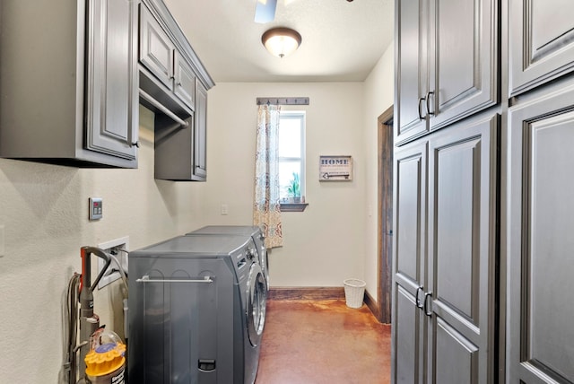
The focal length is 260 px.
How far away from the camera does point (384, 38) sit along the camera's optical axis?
2.42 m

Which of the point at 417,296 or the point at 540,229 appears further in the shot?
the point at 417,296

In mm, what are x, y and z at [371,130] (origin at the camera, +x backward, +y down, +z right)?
(-3080, -715, 986)

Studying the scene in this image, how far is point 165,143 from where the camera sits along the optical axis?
2.19 meters

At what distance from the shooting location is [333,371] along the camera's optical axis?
2.04 m

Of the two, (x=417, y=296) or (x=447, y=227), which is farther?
(x=417, y=296)

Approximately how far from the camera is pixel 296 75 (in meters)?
3.18

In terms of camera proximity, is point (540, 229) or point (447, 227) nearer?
point (540, 229)

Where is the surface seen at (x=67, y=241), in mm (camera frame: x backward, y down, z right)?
(-1288, 242, -1067)

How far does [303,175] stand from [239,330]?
7.29 ft

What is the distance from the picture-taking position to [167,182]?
2.35m

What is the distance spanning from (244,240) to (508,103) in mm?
1700

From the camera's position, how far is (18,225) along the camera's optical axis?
105 cm

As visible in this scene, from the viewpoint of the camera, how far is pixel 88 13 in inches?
38.0

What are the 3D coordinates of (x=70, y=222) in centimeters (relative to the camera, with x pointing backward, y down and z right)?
(-131, 15, -107)

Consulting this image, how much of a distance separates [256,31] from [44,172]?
1.93 metres

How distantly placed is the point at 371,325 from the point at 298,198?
5.33ft

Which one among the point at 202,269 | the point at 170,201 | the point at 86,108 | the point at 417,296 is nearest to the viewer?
the point at 86,108

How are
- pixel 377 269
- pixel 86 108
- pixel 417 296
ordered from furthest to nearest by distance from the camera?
pixel 377 269 > pixel 417 296 > pixel 86 108

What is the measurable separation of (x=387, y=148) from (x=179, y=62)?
2.10 meters

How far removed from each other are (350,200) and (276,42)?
1988mm

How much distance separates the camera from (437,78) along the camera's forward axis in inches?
41.6

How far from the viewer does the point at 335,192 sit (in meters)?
3.39
